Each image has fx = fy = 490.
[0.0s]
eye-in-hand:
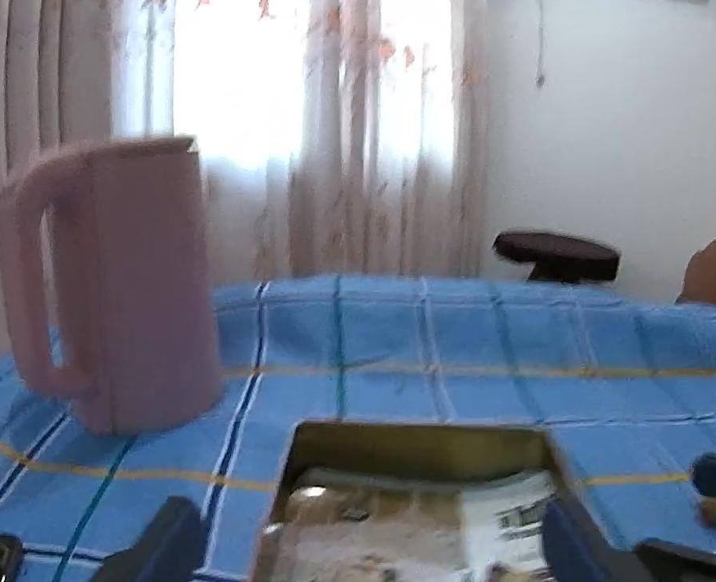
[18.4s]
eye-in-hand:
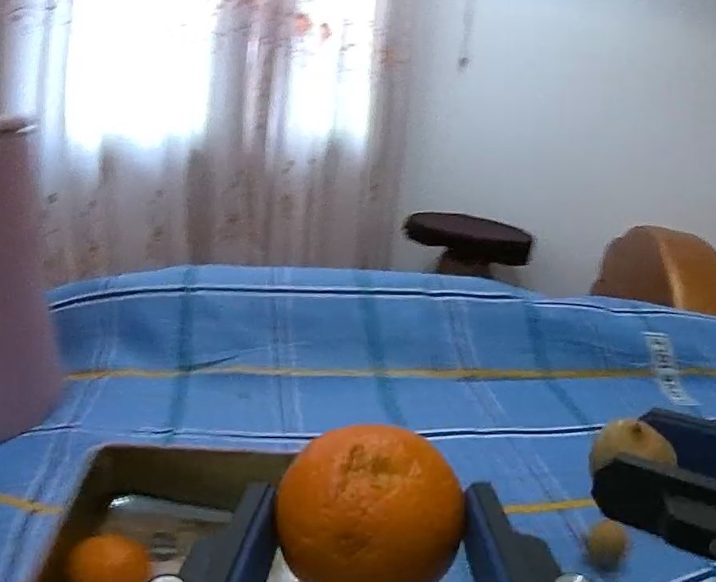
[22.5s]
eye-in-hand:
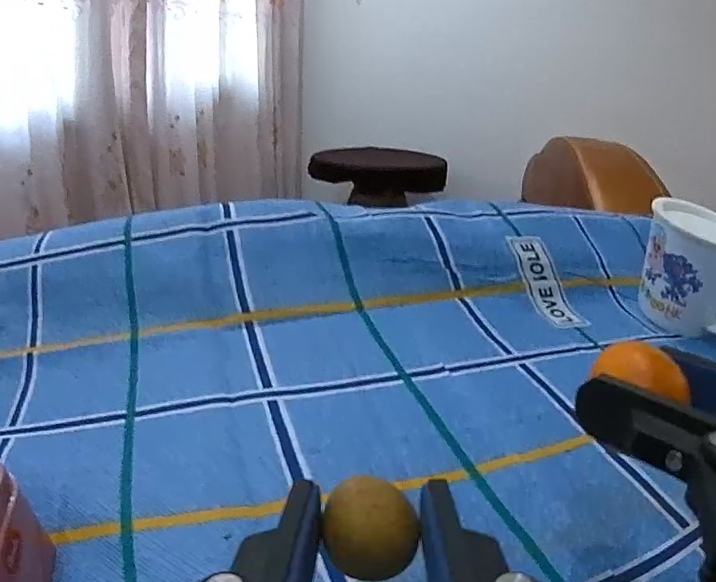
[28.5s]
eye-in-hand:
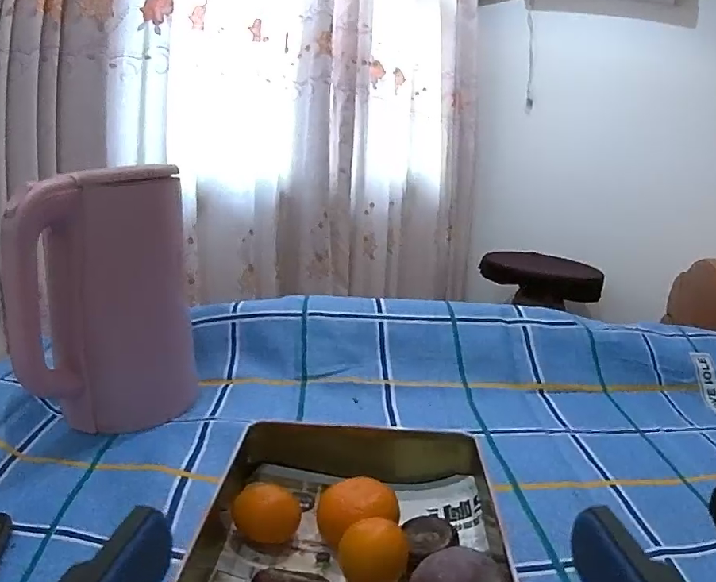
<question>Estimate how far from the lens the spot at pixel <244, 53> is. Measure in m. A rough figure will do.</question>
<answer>~1.2 m</answer>
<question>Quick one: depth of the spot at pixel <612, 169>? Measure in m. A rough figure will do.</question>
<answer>~2.3 m</answer>
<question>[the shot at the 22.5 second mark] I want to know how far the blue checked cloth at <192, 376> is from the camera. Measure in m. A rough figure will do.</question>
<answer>~0.3 m</answer>
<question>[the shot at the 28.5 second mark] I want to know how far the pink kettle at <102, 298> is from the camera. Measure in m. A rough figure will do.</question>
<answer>~0.3 m</answer>
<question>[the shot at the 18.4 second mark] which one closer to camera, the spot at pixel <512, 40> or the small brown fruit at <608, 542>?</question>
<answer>The small brown fruit at <608, 542></answer>
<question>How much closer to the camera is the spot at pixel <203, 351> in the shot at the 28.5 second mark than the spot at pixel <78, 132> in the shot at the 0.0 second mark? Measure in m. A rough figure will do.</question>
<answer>0.3 m</answer>
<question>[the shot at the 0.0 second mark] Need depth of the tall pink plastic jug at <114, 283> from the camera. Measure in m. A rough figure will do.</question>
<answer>~0.3 m</answer>
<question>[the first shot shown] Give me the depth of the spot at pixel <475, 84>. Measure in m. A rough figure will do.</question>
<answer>~2.3 m</answer>
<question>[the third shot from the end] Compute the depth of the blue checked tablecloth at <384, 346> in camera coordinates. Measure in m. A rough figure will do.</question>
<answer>~0.4 m</answer>
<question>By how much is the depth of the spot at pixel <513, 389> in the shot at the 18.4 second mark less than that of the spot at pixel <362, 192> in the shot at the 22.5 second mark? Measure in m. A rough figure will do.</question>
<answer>1.7 m</answer>
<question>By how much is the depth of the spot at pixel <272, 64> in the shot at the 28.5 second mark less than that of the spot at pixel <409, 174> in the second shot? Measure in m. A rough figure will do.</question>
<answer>1.3 m</answer>
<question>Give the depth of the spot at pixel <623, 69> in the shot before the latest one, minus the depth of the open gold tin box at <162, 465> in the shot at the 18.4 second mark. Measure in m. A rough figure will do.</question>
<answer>1.8 m</answer>
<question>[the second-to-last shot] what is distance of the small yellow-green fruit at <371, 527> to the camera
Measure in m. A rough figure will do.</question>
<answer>~0.1 m</answer>
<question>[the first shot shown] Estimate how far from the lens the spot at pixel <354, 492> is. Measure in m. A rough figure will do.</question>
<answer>~0.3 m</answer>
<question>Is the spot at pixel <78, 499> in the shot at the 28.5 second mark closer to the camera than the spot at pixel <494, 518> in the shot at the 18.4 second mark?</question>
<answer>No</answer>
